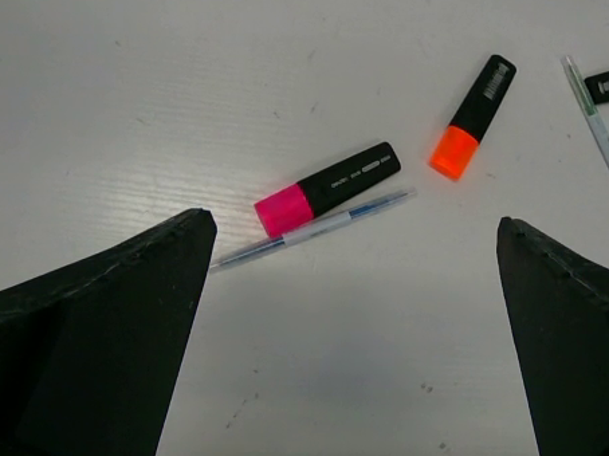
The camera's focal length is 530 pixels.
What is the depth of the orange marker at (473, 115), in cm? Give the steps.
True size ≈ 2.5 cm
Edges: (459, 108), (488, 124)
Size in pixels = √((488 - 459)² + (124 - 108)²) = 33 px
Depth = focal length × true size / size in pixels = 530 × 2.5 / 33 = 40.2 cm
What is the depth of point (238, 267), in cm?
34.9
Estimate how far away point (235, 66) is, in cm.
37.1
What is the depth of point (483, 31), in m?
0.42
